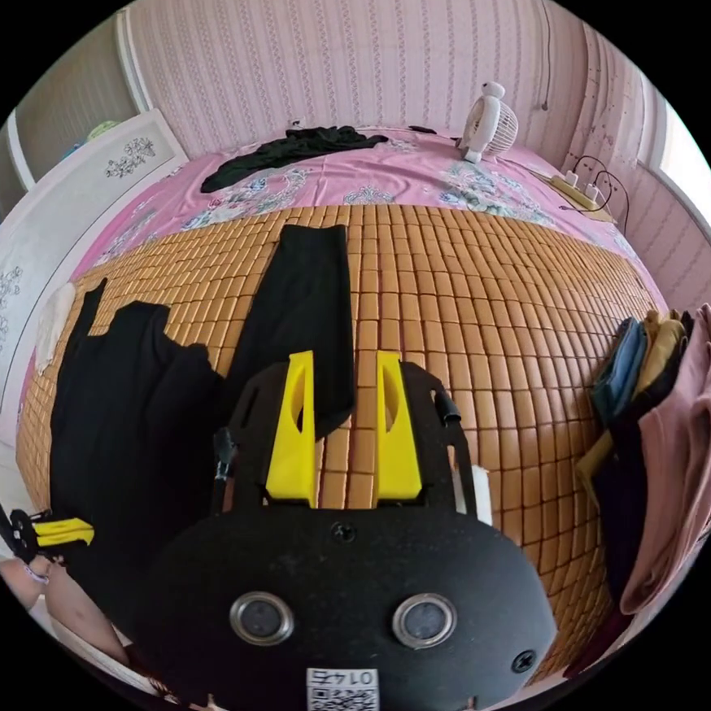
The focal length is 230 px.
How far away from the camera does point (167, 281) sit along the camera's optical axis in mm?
377

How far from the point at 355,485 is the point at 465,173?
812mm

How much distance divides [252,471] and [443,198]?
23.14 inches

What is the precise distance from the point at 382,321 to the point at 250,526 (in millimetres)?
255

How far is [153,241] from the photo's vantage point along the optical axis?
49.2 centimetres

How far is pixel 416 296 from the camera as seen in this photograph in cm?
29.3

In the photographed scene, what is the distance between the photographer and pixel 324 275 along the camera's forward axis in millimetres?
320

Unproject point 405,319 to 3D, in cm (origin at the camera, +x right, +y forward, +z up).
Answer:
(6.2, 27.7, 4.4)

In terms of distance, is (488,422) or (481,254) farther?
(481,254)

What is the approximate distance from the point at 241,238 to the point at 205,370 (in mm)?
305

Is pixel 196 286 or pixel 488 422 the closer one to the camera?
pixel 488 422

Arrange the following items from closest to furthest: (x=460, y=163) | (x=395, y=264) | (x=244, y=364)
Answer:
(x=244, y=364)
(x=395, y=264)
(x=460, y=163)

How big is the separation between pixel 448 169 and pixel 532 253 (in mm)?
415

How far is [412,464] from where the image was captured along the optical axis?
0.214 feet

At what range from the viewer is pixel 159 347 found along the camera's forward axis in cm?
28.6

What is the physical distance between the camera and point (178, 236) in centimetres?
46.9

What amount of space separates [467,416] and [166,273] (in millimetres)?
629

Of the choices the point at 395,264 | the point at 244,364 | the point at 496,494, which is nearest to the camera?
the point at 496,494

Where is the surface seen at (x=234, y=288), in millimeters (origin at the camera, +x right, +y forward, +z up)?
(-200, 336, 111)

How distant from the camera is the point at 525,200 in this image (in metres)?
0.451

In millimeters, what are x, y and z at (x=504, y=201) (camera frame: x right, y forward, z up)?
(390, 435, 393)

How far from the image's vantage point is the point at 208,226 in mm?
463

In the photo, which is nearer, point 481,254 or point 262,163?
point 481,254
